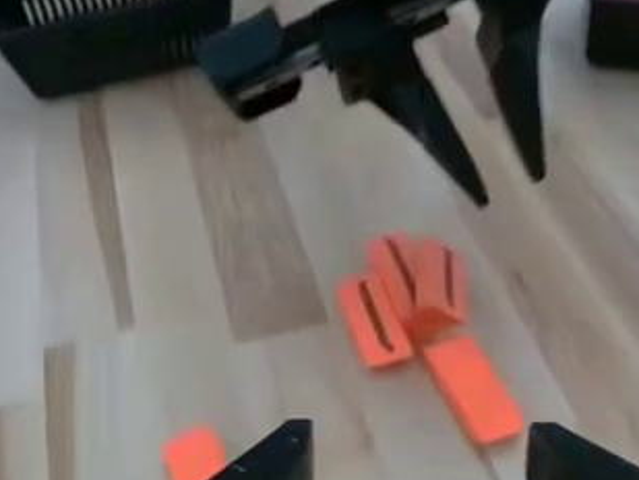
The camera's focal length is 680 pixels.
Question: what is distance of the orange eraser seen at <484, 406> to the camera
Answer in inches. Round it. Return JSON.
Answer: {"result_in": 11}

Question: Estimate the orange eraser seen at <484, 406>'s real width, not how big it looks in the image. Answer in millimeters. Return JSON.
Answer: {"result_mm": 25}

